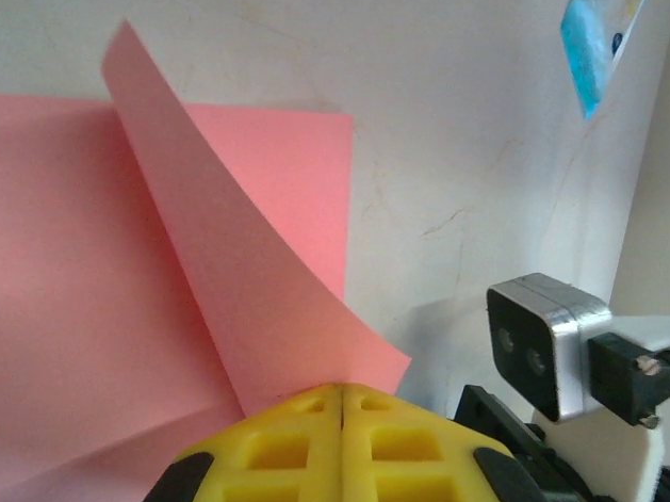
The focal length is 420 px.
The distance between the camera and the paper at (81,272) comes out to 8.4cm.
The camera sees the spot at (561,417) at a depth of 13.6cm.
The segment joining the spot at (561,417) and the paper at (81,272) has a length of 14.5cm.
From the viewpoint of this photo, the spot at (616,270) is 52.6cm away.
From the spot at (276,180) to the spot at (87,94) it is 4.8cm.
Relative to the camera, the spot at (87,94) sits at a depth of 7.8cm.
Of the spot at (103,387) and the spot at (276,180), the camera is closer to the spot at (103,387).
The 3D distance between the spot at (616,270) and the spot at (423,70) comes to 50.3cm.
